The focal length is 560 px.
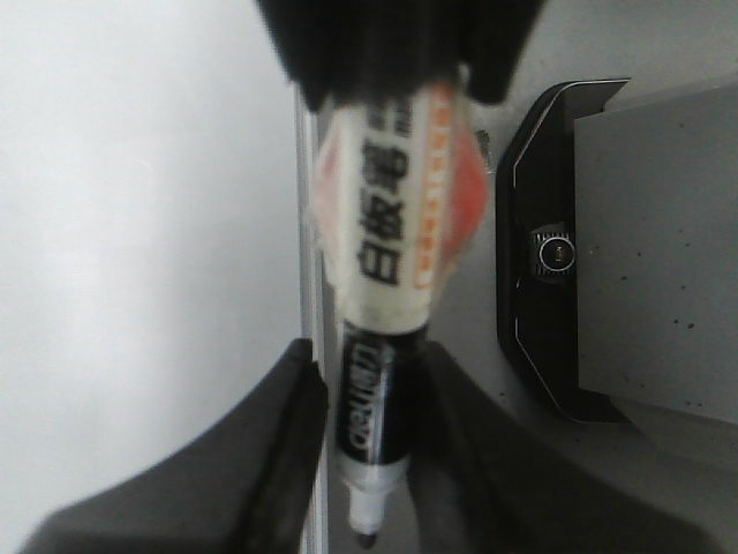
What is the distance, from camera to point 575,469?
0.242 feet

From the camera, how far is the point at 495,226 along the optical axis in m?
1.026

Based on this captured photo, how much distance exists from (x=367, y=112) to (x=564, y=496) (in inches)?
2.12

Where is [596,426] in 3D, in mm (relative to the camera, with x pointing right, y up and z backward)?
(399, -308, -1002)

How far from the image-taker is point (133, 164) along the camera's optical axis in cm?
26.2

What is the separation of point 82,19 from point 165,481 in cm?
24.0

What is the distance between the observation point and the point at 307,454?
0.092 metres

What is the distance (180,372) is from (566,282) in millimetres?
678

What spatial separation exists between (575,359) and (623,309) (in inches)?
6.53

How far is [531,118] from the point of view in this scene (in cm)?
96.4

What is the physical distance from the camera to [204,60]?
293 mm

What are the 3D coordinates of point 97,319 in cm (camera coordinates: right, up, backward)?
(-11.8, -2.9, -24.8)

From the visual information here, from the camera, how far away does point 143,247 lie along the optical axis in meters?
0.265

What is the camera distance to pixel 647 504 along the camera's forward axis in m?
0.065

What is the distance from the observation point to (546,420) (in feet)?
3.330

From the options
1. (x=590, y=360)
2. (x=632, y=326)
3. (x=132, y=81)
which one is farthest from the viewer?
(x=590, y=360)

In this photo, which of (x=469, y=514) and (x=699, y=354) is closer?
(x=469, y=514)

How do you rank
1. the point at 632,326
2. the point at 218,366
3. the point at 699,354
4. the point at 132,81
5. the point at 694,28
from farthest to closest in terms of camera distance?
1. the point at 694,28
2. the point at 632,326
3. the point at 699,354
4. the point at 218,366
5. the point at 132,81

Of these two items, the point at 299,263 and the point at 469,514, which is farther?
the point at 299,263

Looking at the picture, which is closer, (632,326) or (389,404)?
(389,404)

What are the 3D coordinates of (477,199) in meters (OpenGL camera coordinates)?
(0.019, 0.009, -0.102)

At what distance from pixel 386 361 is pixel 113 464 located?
0.208 metres

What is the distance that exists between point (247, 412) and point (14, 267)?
0.182m
